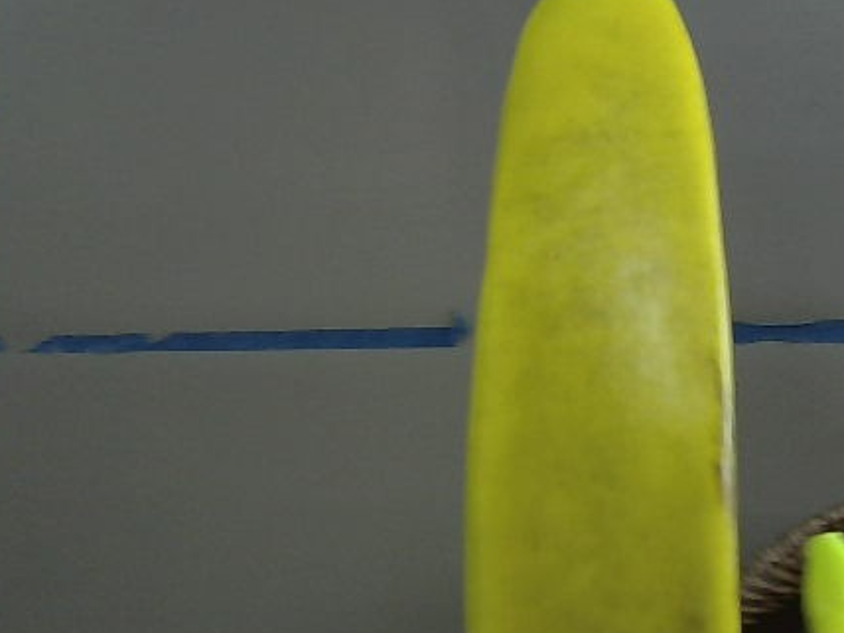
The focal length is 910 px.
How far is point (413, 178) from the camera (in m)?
0.46
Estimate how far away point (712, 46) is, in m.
0.42
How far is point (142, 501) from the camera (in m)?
0.49
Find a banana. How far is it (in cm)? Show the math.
Pixel: (600, 448)
Edge pixels: (474, 367), (730, 367)
Size in the image = 730 - 474 = 256 px
Actual size ~ 3.7 cm
Depth = focal length * actual size / size in the image = 910 * 3.7 / 256 = 13.2 cm
